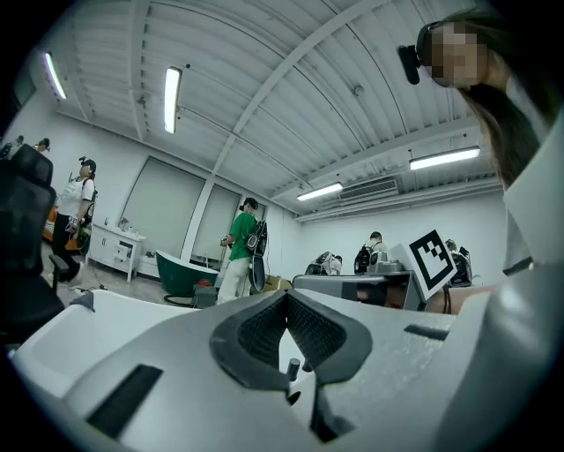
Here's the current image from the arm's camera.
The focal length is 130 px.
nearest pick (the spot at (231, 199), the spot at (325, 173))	spot at (325, 173)
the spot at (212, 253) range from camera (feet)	10.0
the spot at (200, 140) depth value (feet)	7.3
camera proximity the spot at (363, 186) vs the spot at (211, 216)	spot at (363, 186)
